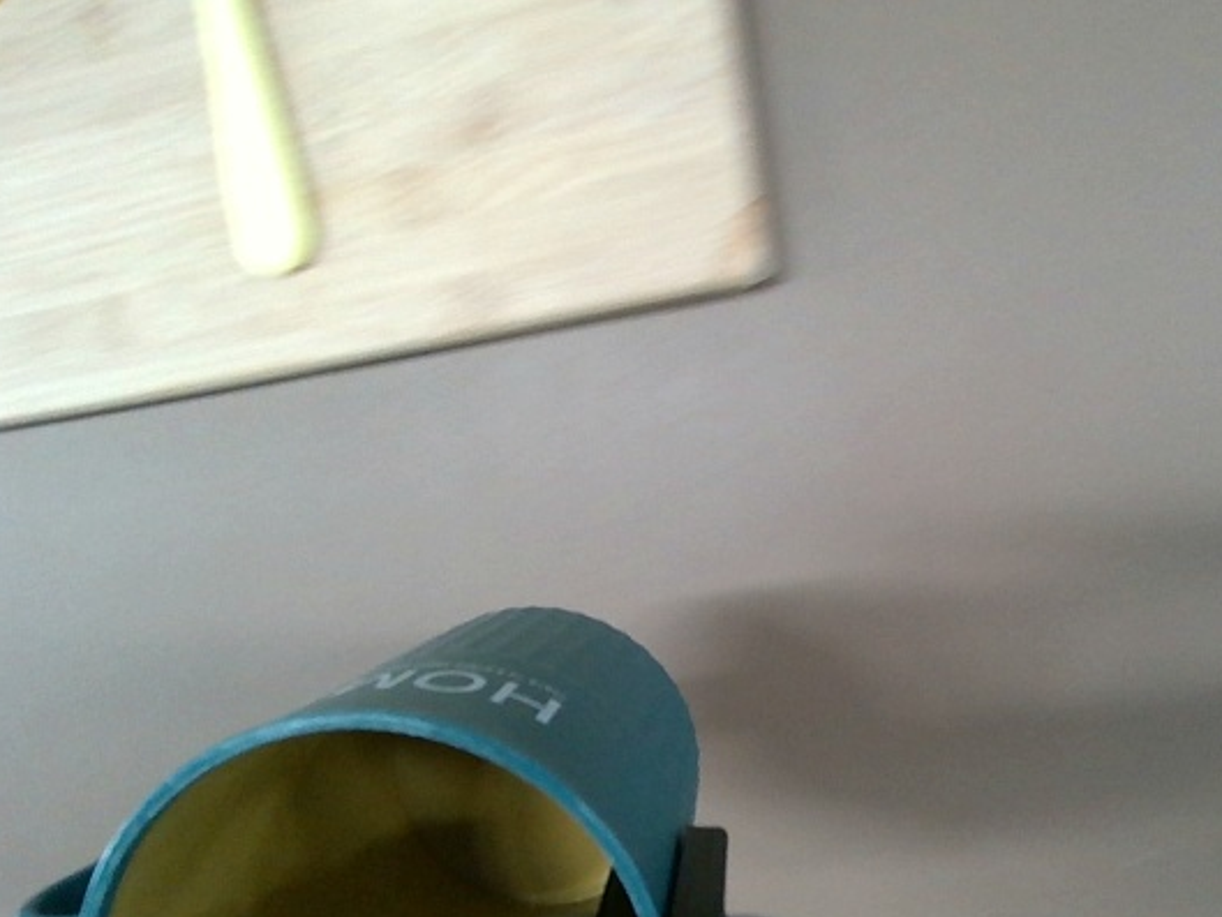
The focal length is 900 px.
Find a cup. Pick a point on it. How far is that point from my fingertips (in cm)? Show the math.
Where the fingertips would meet: at (679, 881), depth ≈ 16.4 cm
Cup: at (458, 800), depth ≈ 20.6 cm
Forward = object depth - fingertip depth = 20.6 - 16.4 = 4.2 cm
Right of the fingertips ≈ -5.4 cm
Down from the fingertips ≈ -0.3 cm
Total distance = sqrt(forward^2 + right^2 + down^2) = sqrt(4.2^2 + (-5.4)^2 + (-0.3)^2) = 6.8 cm
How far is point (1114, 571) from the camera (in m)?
0.283
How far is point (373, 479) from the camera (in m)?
0.326
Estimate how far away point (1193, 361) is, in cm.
26.9
